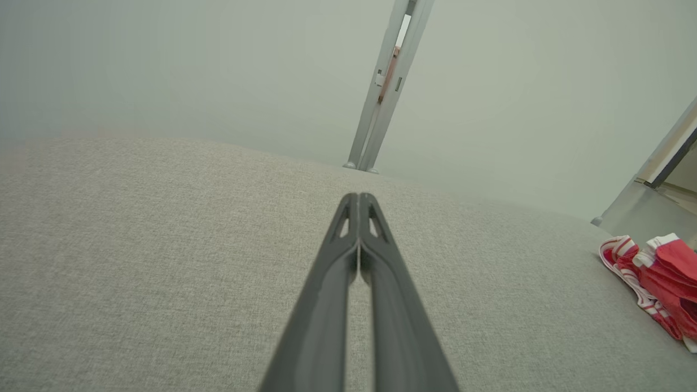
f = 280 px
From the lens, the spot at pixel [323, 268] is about 0.069 metres away.
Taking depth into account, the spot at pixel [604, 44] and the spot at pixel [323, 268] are 1.002 metres apart.
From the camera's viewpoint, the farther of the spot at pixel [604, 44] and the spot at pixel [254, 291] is the spot at pixel [604, 44].
